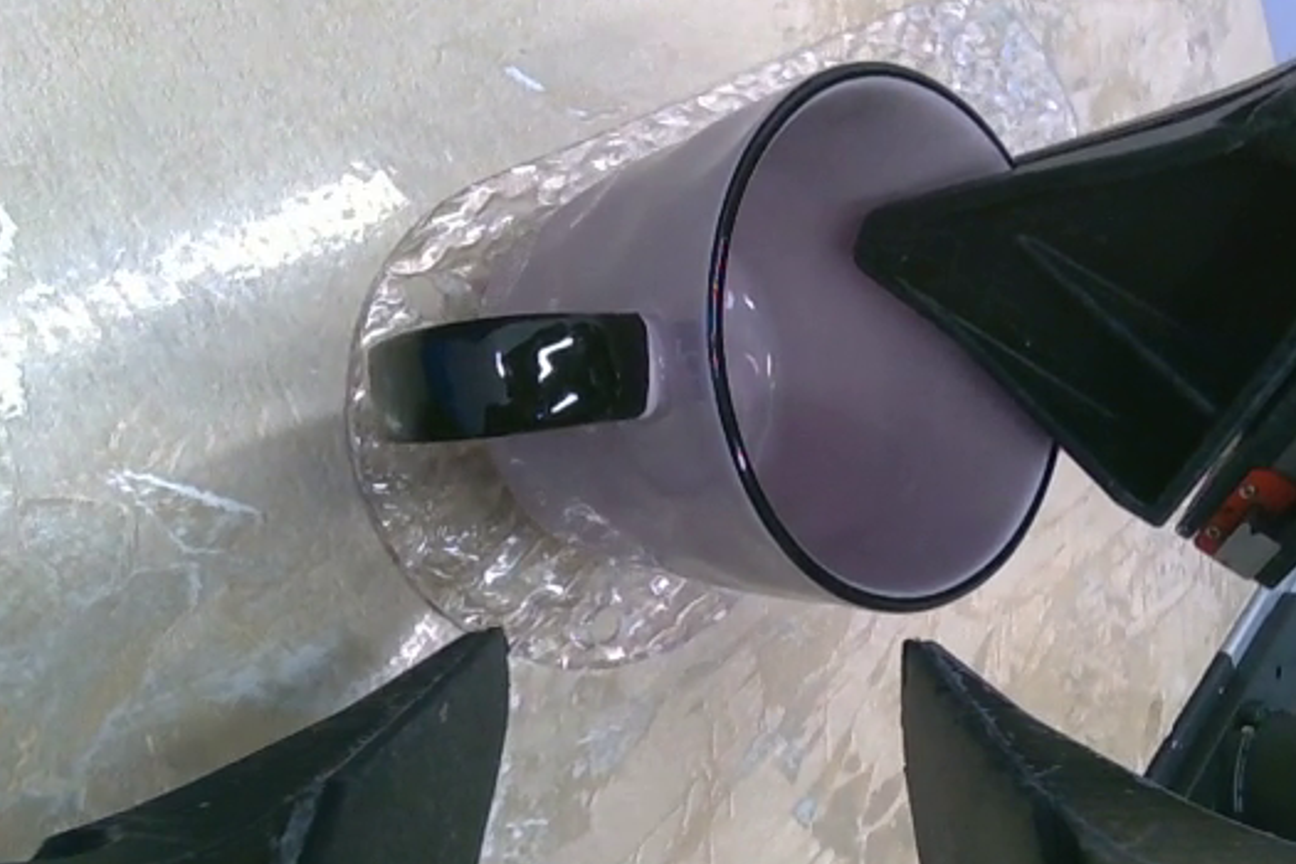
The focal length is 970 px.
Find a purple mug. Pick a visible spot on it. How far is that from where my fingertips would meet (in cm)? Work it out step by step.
Where the fingertips would meet: at (700, 663), depth ≈ 14.8 cm
Purple mug: at (702, 398), depth ≈ 13.3 cm
Ahead = object depth − fingertip depth = 13.3 − 14.8 = -1.5 cm
Right of the fingertips ≈ 0.1 cm
Down from the fingertips ≈ -3.9 cm
Straight-line distance = √(ahead² + right² + down²) = √((-1.5)² + 0.1² + (-3.9)²) = 4.2 cm
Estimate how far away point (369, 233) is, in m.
0.19
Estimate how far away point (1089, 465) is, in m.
0.17
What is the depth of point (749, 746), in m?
0.26
